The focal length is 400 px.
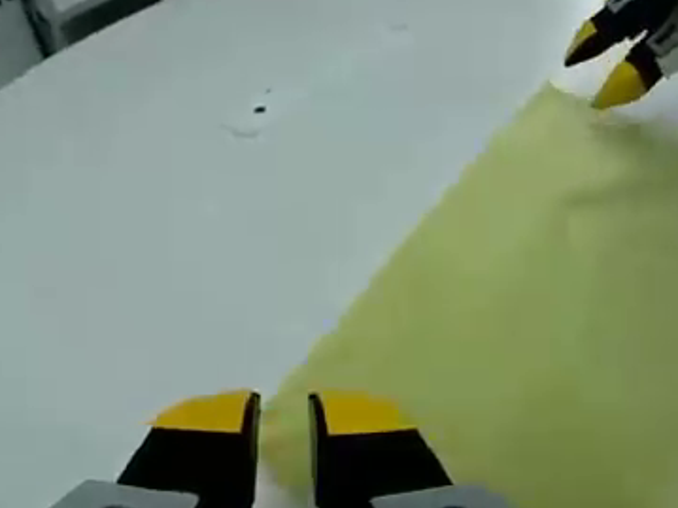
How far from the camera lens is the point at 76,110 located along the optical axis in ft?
1.23

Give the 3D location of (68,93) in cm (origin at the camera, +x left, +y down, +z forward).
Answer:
(35.8, -21.0, 41.6)

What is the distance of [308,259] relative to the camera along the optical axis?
219mm

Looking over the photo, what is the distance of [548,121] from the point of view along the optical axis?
289 mm

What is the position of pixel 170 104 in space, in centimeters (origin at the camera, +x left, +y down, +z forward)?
(16.3, -14.5, 34.9)

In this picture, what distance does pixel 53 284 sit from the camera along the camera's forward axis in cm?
21.3

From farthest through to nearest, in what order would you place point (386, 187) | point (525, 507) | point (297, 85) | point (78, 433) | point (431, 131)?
1. point (297, 85)
2. point (431, 131)
3. point (386, 187)
4. point (78, 433)
5. point (525, 507)

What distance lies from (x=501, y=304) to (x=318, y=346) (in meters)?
0.09

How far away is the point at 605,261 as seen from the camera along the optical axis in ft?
0.66

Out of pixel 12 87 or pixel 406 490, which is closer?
pixel 406 490

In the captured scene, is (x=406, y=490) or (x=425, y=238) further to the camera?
(x=425, y=238)

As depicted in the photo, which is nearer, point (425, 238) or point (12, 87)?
point (425, 238)

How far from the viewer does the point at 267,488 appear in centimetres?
14.3

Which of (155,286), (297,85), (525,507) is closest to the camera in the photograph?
(525,507)

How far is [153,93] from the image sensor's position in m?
0.37

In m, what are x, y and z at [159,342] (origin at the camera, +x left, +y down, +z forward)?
(0.090, 0.047, 0.188)

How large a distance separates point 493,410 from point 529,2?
0.64 metres

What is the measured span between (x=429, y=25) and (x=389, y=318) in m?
0.41

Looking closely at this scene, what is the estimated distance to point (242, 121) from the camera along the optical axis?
1.034 ft

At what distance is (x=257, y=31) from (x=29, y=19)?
6.817 ft

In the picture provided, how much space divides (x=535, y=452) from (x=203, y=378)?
0.15 m

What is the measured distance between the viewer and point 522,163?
0.843 feet

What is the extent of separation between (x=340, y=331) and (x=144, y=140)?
0.819 feet
